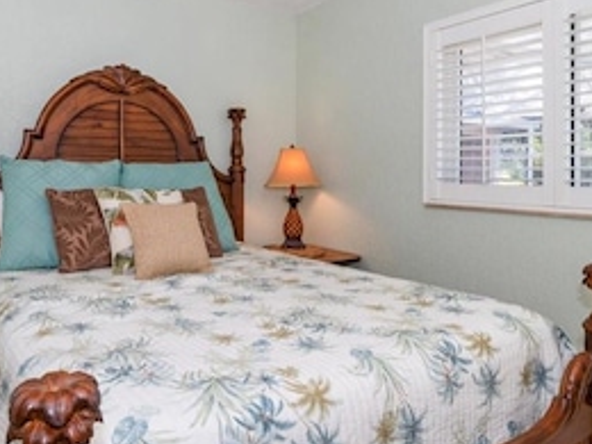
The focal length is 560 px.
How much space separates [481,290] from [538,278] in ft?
1.01

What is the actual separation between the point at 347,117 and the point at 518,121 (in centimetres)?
124

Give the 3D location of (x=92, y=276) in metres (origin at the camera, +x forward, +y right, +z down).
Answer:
(2.41, -0.90, 0.23)

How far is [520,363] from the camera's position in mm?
1692

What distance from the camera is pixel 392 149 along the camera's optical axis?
11.2ft

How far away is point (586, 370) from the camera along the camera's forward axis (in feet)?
5.91

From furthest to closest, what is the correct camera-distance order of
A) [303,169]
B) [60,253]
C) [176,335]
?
[303,169], [60,253], [176,335]

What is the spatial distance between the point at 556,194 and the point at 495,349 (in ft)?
3.97

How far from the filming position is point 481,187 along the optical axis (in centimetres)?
291

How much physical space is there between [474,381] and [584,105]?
1.50 metres

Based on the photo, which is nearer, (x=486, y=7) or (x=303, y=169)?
(x=486, y=7)

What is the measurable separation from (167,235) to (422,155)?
5.06ft

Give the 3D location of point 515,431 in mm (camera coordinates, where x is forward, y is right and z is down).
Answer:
(1684, 601, 576)

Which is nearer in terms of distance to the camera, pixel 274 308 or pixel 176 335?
pixel 176 335

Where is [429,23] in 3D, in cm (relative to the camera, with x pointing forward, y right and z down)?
(310, 72, -111)

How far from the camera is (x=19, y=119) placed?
3.06 m

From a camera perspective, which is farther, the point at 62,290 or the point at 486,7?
the point at 486,7

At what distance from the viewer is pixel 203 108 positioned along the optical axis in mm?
3731

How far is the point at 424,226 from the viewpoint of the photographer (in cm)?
323

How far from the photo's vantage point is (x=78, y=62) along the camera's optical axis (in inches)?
127

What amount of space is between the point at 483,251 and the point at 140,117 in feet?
6.87

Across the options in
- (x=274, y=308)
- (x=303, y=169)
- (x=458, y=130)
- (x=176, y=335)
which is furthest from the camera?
(x=303, y=169)

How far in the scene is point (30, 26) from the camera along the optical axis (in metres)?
3.04
